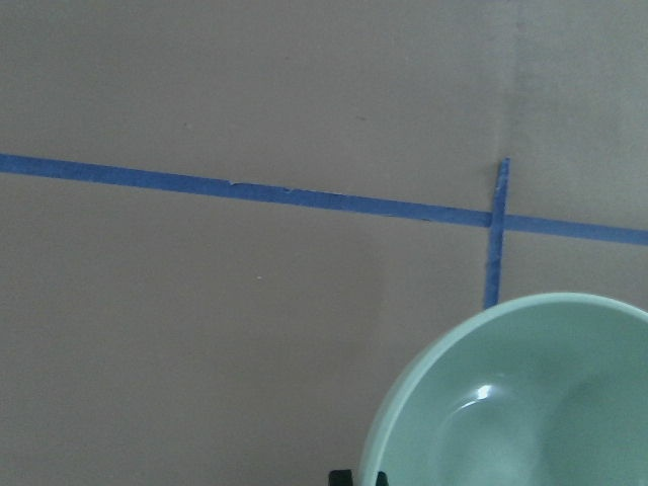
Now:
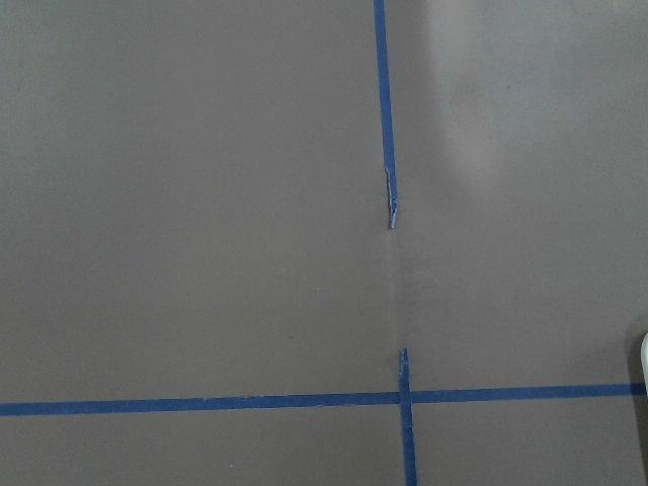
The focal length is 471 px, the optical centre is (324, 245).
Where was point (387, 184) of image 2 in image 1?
out of view
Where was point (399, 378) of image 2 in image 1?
[494, 195]
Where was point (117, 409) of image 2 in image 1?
[99, 178]
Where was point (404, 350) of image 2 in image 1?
[506, 161]
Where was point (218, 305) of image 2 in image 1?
[261, 54]
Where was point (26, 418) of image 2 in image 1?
out of view
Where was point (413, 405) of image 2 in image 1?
[506, 232]
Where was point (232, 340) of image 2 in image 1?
[278, 108]
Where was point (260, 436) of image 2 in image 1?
[305, 244]
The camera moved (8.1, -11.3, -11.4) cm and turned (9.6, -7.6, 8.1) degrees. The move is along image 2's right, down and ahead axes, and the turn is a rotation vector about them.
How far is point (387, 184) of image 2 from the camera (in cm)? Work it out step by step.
Same point in image 1: out of view, so can't triangulate
Estimated depth ≈ 43.3 cm
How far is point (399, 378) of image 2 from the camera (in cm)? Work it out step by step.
Same point in image 1: (494, 195)
Lens distortion: small
Without the rotation = (494, 195) rotated by (-9.6, 7.6, -8.1) degrees = (563, 244)
Disparity in x = 563 - 399 = 164 px
Pixels from centre = 563 - 324 = 239 px
Depth = (focal length * move right - pixels from centre * move ahead) / disparity = (471 * 8.1 - 239 * (-11.4)) / 164 = (3815.1 - (-2724.6)) / 164 = 6539.7 / 164 = 39.9 cm
